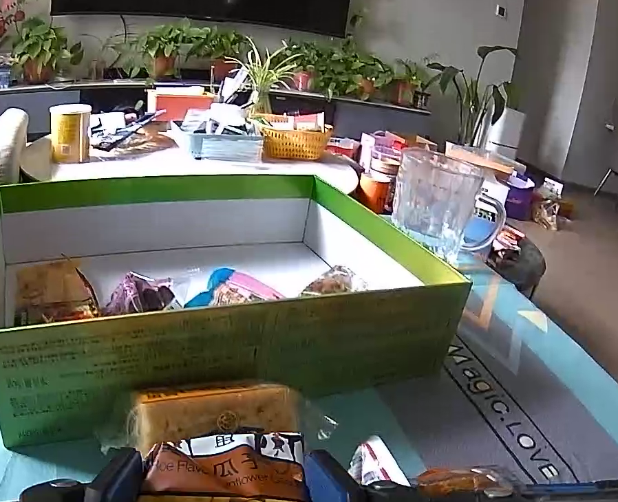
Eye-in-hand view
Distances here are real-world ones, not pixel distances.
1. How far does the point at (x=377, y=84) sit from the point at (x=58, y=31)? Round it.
170 centimetres
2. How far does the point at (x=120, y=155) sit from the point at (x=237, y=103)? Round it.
49 centimetres
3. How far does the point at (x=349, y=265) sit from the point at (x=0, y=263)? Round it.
27 centimetres
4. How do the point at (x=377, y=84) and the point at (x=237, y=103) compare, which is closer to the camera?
the point at (x=237, y=103)
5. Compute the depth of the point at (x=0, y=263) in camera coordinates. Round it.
30 centimetres
